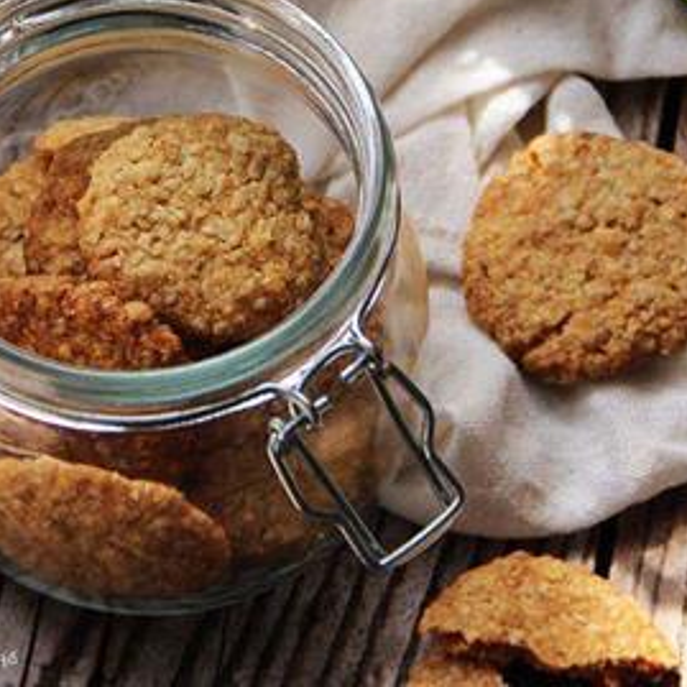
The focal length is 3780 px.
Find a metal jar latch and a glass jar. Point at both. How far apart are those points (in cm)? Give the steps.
Metal jar latch: pixel (409, 430), depth ≈ 74.1 cm
Glass jar: pixel (159, 430), depth ≈ 70.7 cm
Gap across the image ≈ 4.9 cm
Depth gap = 74.1 - 70.7 = 3.4 cm
Total distance = √(gap across the image² + depth gap²) = √(4.9² + 3.4²) = 6.0 cm
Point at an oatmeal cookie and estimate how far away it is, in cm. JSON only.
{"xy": [93, 529], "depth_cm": 72.0}
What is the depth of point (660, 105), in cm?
84.5
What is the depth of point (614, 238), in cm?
79.8
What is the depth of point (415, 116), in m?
0.83
